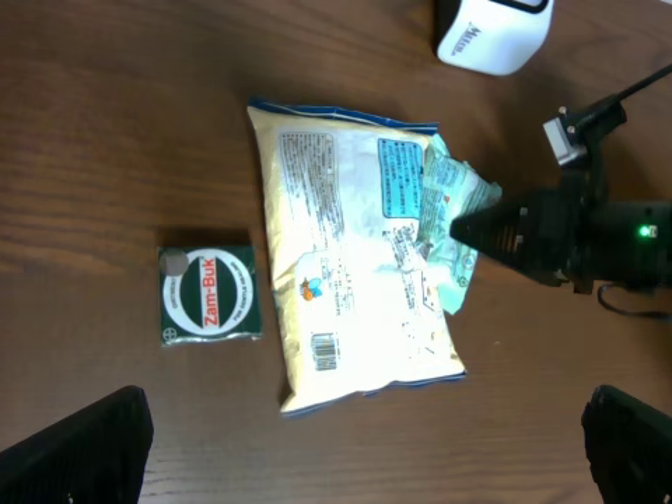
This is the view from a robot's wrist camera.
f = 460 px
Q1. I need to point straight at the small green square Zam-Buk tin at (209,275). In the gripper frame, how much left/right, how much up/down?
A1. left: 10.0 cm, down: 7.0 cm

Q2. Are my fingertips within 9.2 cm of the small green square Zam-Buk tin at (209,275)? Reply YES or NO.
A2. NO

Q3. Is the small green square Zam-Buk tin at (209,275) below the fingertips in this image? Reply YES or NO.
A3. NO

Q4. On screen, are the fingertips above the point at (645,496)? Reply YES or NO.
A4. YES

